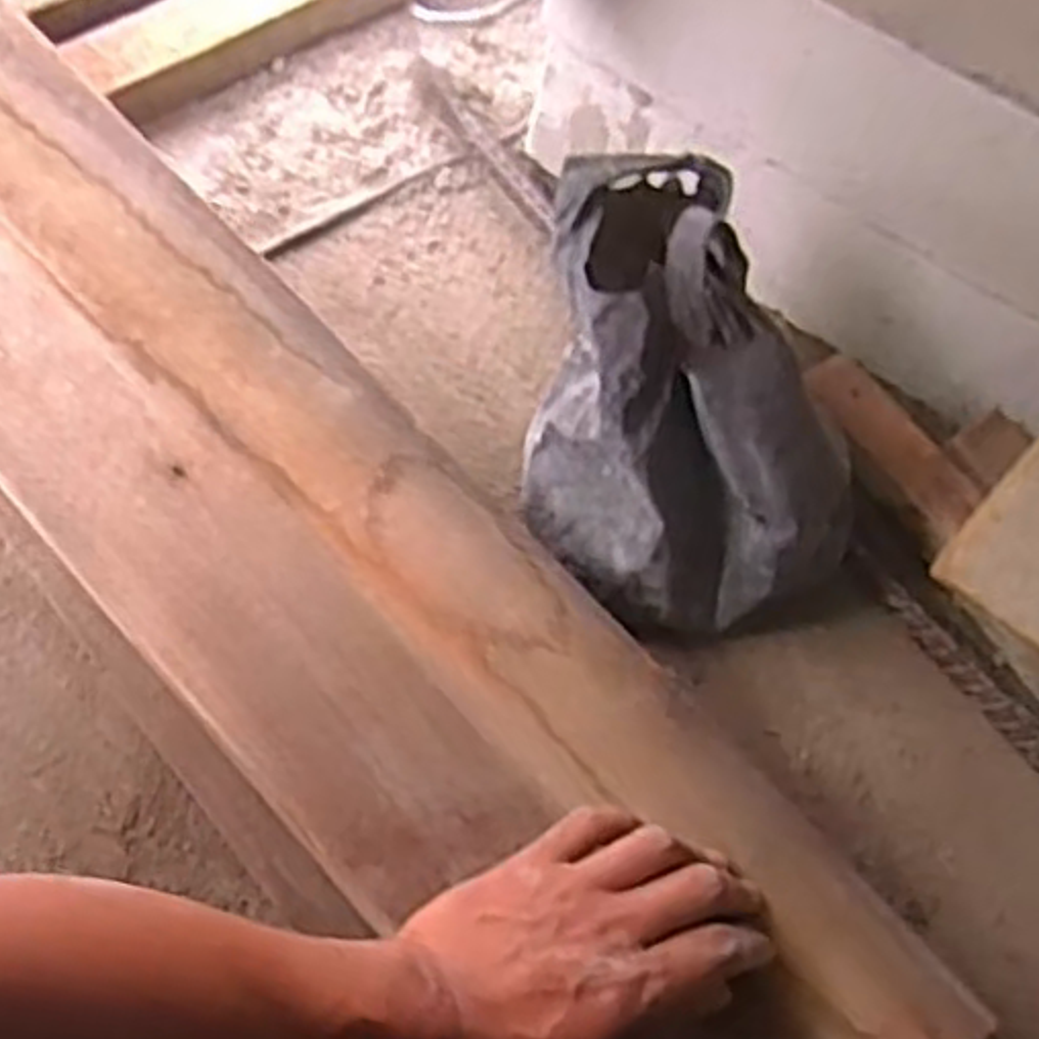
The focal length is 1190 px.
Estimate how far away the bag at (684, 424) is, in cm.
60.2
